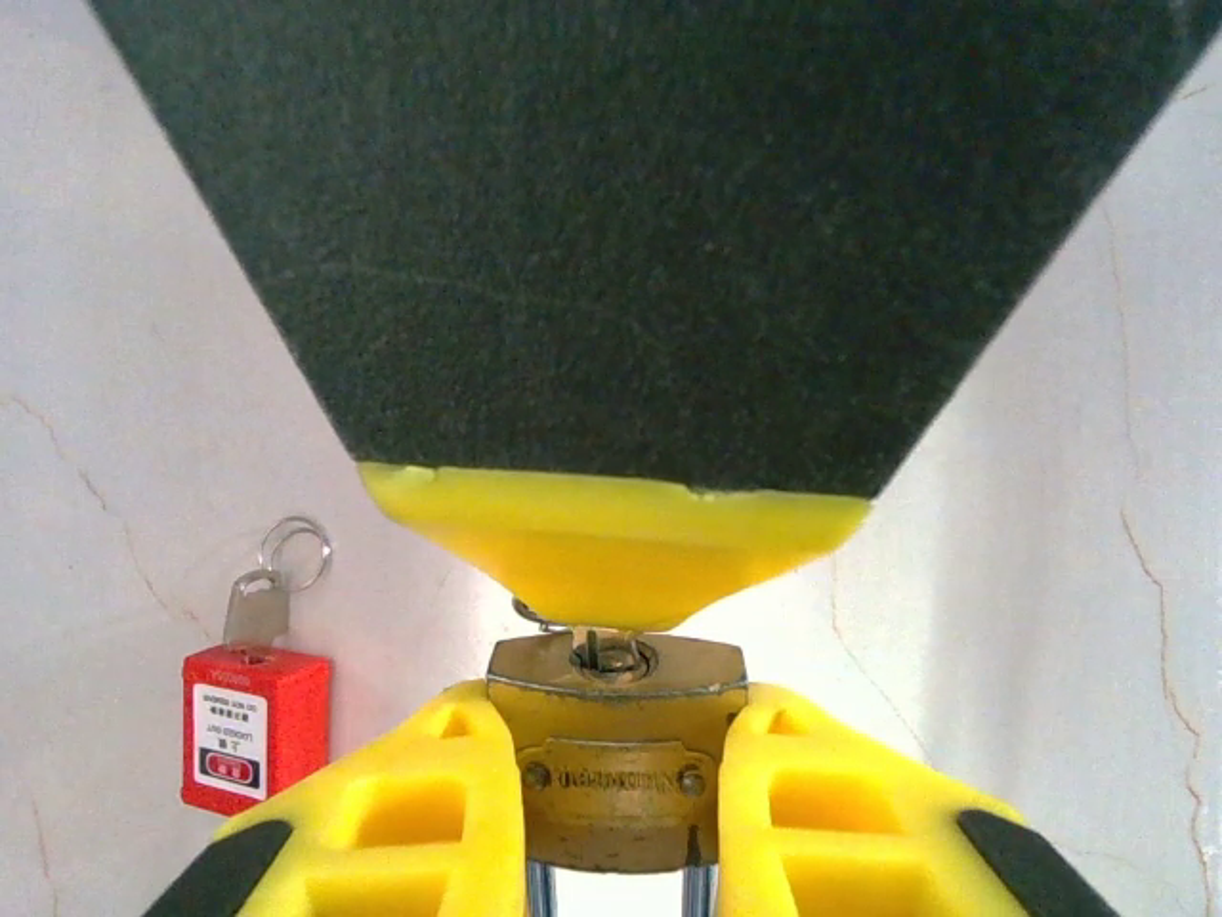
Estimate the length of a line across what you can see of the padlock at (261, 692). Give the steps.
Real size ≈ 4.2 cm
Endpoints: (183, 691), (328, 693)
Size in pixels = √((328 - 183)² + (693 - 691)²) = 145 px
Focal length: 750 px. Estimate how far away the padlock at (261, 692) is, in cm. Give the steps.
Depth = focal length × real size / size in pixels = 750 × 4.2 / 145 = 21.7 cm
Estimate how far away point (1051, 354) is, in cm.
16.3
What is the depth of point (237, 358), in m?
0.237
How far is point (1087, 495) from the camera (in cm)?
16.2
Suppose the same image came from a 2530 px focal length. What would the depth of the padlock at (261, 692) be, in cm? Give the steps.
Depth = focal length × real size / size in pixels = 2530 × 4.2 / 145 = 73.3 cm
